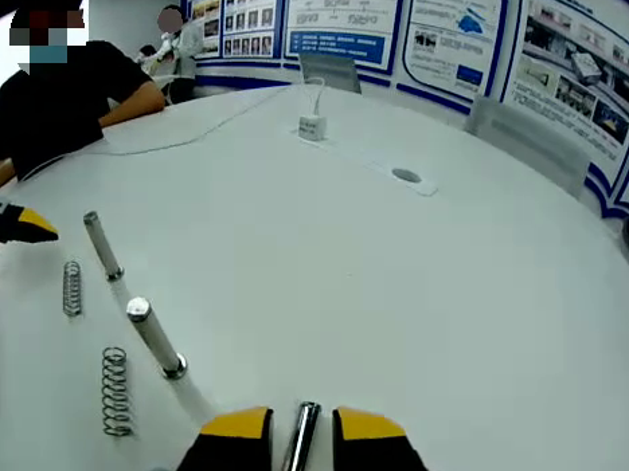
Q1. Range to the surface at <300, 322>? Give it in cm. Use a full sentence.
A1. From the lens, the surface at <300, 322> is about 17.0cm away.

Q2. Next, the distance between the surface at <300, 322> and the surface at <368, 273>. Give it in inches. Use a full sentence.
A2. The surface at <300, 322> and the surface at <368, 273> are 2.8in apart.

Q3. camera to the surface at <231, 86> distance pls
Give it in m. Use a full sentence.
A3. The surface at <231, 86> sits 3.317m from the camera.

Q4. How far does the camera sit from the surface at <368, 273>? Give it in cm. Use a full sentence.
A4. Measured from the camera, the surface at <368, 273> is 21.3cm away.

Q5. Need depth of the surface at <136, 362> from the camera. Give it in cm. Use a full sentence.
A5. Along the camera's viewing axis, the surface at <136, 362> is 13.1cm out.

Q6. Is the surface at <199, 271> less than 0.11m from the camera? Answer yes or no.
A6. no

